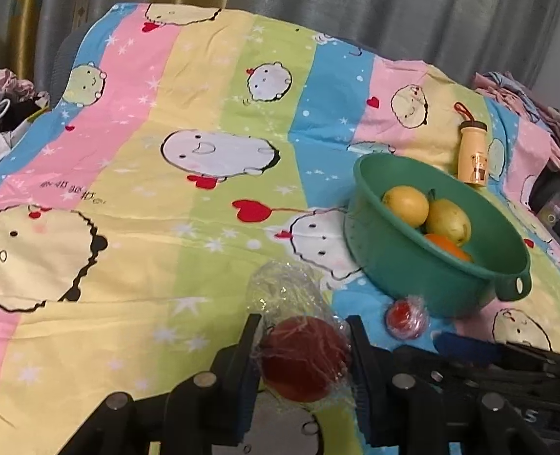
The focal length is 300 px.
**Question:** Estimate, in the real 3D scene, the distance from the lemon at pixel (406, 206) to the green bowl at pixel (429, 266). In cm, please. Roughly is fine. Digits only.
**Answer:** 14

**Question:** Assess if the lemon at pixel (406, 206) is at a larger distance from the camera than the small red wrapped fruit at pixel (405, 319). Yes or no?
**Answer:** yes

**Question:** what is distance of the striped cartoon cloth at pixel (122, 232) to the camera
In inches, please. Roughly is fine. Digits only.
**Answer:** 10

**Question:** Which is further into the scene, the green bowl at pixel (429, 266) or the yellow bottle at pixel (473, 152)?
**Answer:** yellow bottle

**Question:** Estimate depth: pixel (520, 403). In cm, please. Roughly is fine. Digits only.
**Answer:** 8

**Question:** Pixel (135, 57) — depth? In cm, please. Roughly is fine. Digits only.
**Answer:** 42

